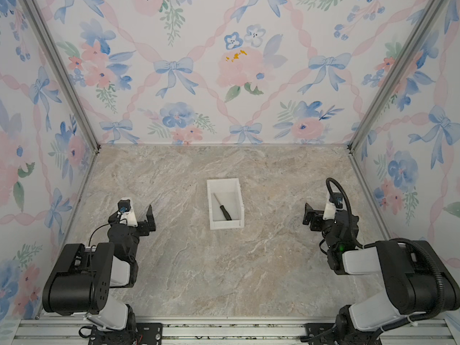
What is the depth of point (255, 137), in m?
1.24
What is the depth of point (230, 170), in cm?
114.1
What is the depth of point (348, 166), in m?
1.16
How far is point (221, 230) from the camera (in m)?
0.97
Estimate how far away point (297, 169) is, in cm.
114.1
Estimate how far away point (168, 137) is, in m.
1.23
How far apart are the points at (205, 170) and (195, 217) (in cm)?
23.0
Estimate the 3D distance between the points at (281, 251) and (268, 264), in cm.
6.6
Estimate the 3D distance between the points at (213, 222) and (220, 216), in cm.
7.1
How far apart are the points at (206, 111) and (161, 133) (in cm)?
23.5
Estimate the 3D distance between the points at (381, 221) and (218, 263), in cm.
65.7
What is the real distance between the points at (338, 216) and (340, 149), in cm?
57.3
